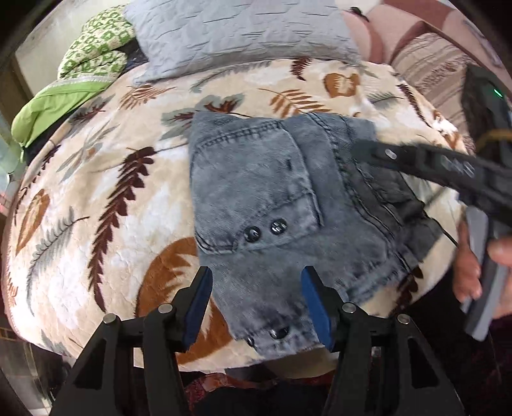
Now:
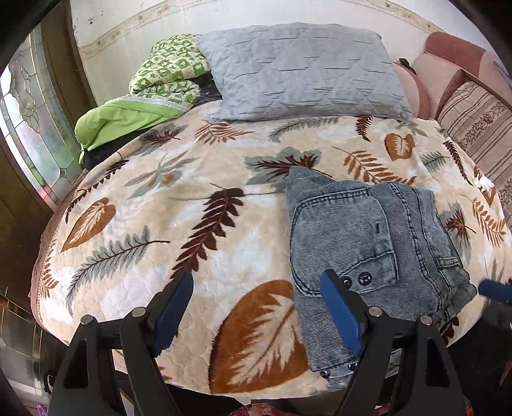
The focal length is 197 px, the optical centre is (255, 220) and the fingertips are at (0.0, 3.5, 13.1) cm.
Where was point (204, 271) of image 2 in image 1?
[118, 240]
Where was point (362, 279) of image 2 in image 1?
[274, 228]
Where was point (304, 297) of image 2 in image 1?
[205, 255]
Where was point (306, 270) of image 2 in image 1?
[203, 224]
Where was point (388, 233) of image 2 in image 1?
[303, 169]
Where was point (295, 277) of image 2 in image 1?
[195, 233]
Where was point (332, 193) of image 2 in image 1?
[231, 132]
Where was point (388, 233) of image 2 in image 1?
[305, 169]
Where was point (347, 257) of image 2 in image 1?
[251, 203]
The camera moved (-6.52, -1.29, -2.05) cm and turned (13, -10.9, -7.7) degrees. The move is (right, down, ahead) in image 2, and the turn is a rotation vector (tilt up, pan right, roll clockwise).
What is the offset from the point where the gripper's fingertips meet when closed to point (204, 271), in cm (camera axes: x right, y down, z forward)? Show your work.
Same point in image 1: (118, 240)
Lens distortion: too large to triangulate
Estimated depth ≈ 22.7 cm
Right of the camera ≈ -6.1 cm
Down from the camera ≈ 6.2 cm
Offset = (right, down, depth) − fingertips = (-6.1, 6.2, 22.7) − (0.0, 3.5, 13.1) = (-6.1, 2.7, 9.6) cm
Between the fingers? no
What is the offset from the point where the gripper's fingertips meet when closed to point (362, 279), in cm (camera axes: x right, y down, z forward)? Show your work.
Same point in image 1: (274, 228)
Lens distortion: too large to triangulate
Estimated depth ≈ 17.1 cm
Right of the camera ≈ 10.8 cm
Down from the camera ≈ 6.0 cm
Offset = (right, down, depth) − fingertips = (10.8, 6.0, 17.1) − (0.0, 3.5, 13.1) = (10.8, 2.5, 4.0) cm
Between the fingers? no
